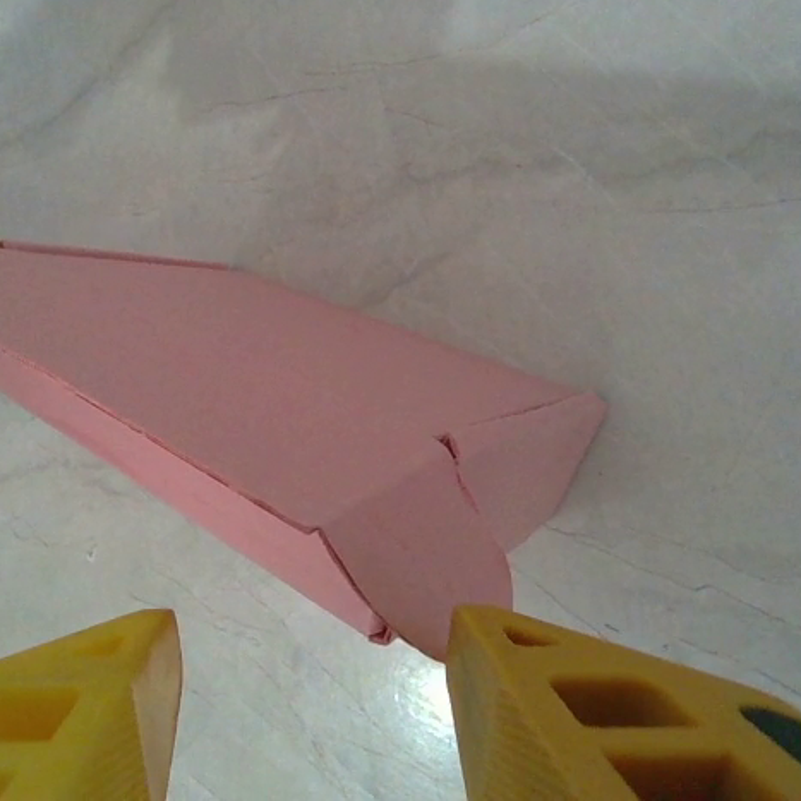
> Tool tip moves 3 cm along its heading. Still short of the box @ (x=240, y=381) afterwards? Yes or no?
yes
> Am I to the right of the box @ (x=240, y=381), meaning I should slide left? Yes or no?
yes
